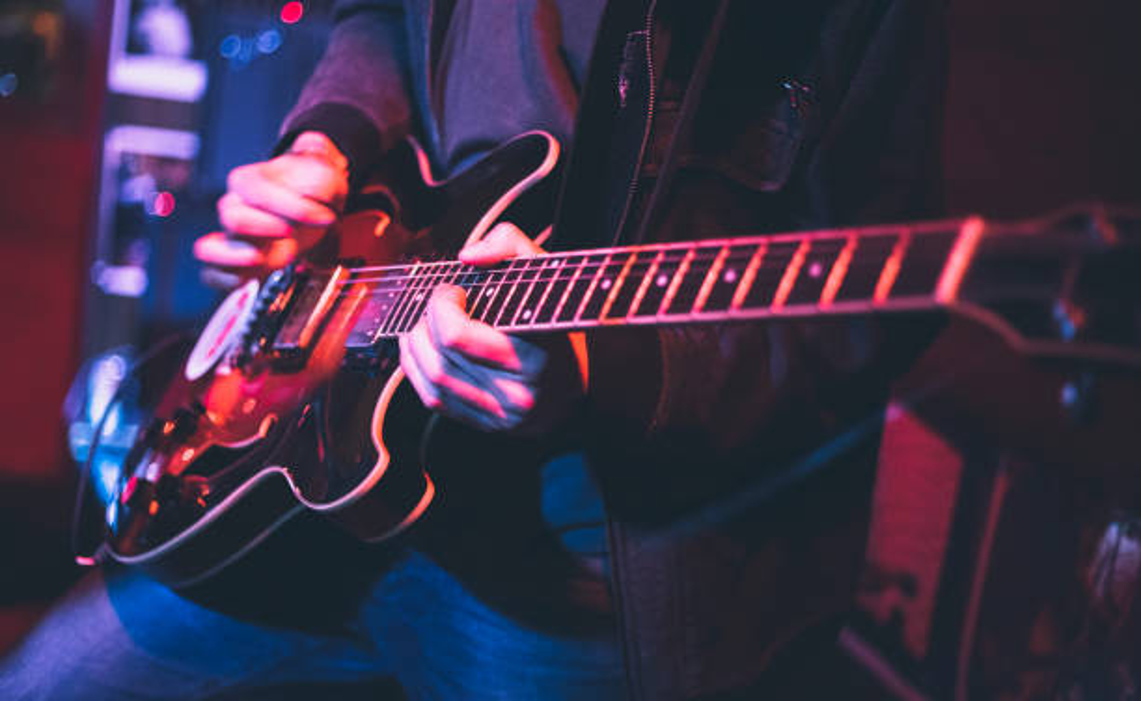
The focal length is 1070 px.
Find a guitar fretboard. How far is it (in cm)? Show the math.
Pixel: (683, 282)
Endpoints: (364, 304), (968, 260)
Apparent size = sqrt((968 - 364)^2 + (304 - 260)^2) = 606 px
Real size: about 43.0 cm
Depth = focal length * real size / apparent size = 1070 * 43.0 / 606 = 75.9 cm
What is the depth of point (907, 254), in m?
0.670
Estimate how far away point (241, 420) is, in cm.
113.5
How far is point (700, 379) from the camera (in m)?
0.939
